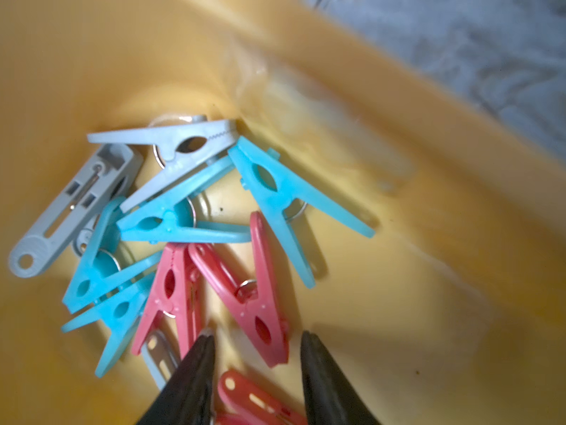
Using depth, how far is point (529, 379) from point (395, 244), in mm? Roughly is fine. Return JSON.
Answer: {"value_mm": 68}
How much is the distance from point (256, 233) to point (37, 196), in mm? Roughly is fine. Return JSON.
Answer: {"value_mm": 83}
is point (256, 233) further away than 200 millimeters from cam
Return JSON.
Answer: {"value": false}
Please compute the straight-line distance between point (393, 320) and point (423, 69). [mm] Roughly is fine. Return JSON.
Answer: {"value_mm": 86}
Find the distance between point (37, 196) and the camera. [mm] Roughly is fine. Return JSON.
Answer: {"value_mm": 79}
